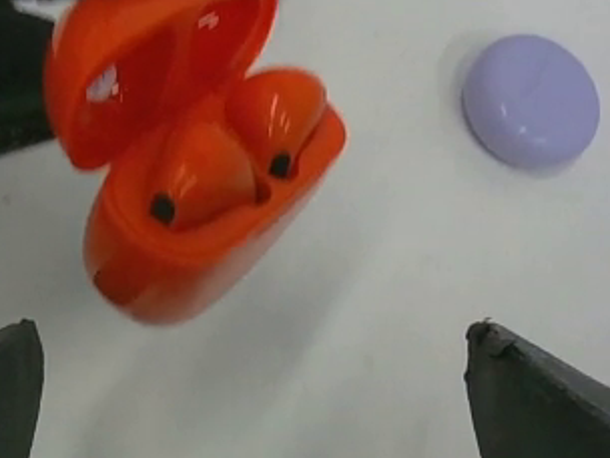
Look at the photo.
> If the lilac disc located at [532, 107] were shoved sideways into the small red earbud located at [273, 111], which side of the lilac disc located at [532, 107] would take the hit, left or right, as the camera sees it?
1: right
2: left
2
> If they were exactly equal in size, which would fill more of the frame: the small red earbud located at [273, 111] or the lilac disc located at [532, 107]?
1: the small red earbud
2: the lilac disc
1
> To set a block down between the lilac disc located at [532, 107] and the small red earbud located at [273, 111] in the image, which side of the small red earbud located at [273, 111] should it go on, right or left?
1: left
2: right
2
